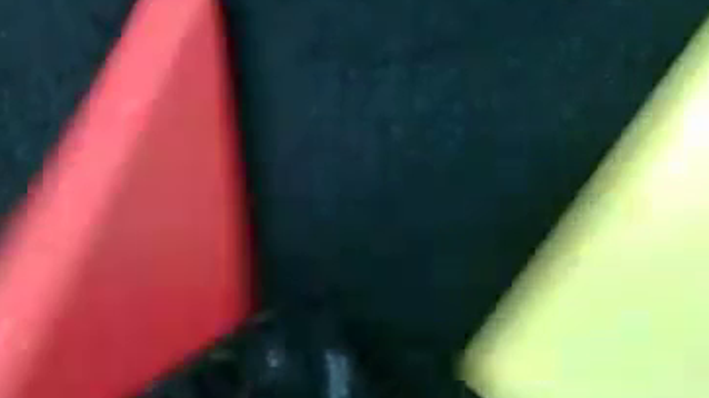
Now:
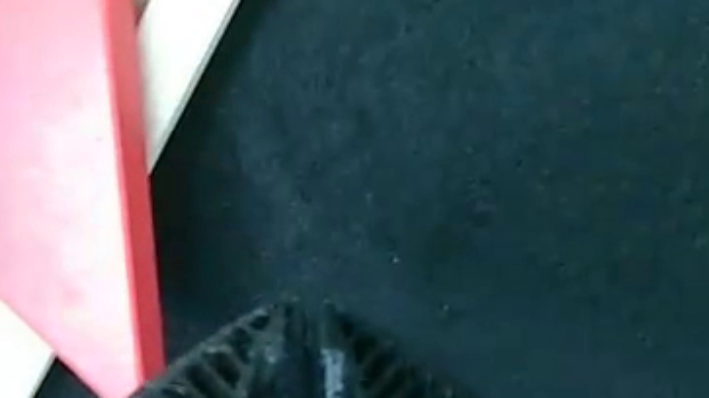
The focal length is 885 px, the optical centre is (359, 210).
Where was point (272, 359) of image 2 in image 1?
on the gripper
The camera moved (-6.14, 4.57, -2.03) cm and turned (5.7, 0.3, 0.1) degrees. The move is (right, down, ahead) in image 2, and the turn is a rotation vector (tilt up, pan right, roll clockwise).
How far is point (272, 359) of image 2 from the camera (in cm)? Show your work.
Same point in image 1: it moves with the camera, so can't triangulate
Depth ≈ 11.7 cm
